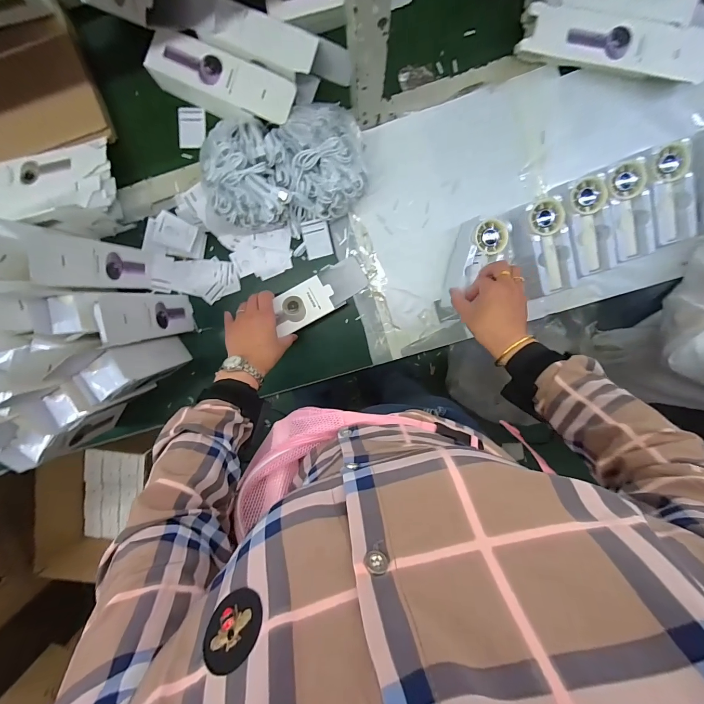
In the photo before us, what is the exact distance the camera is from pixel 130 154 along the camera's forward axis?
2.074 feet

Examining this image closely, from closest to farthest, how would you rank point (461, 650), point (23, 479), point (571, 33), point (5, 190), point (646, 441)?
1. point (461, 650)
2. point (646, 441)
3. point (571, 33)
4. point (5, 190)
5. point (23, 479)

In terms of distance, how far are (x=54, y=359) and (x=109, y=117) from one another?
0.46m

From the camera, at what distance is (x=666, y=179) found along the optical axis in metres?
0.55

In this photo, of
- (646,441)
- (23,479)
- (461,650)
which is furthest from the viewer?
(23,479)

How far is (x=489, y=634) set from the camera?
146 mm

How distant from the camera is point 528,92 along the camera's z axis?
57.2 cm

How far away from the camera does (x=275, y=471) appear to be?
0.44 m

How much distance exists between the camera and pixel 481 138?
59.1cm

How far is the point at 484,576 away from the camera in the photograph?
165mm

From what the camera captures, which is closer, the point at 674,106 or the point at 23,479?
the point at 674,106

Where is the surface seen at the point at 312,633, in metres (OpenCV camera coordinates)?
(-0.019, 0.137, 0.163)

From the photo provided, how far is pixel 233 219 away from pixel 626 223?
0.66 meters

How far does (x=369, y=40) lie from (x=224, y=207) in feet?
1.01

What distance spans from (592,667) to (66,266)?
628mm

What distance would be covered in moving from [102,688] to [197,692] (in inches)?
3.18

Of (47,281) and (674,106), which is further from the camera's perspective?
(674,106)

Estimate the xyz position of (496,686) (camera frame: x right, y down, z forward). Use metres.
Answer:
(0.057, 0.133, 0.133)

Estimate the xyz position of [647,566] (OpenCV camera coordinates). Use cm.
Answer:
(13.4, 9.8, 15.2)

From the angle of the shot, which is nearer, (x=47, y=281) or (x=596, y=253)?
(x=47, y=281)

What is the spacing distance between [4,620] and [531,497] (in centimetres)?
157.2

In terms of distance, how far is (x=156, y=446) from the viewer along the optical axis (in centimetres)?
38.5

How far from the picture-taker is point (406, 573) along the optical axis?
17.5cm
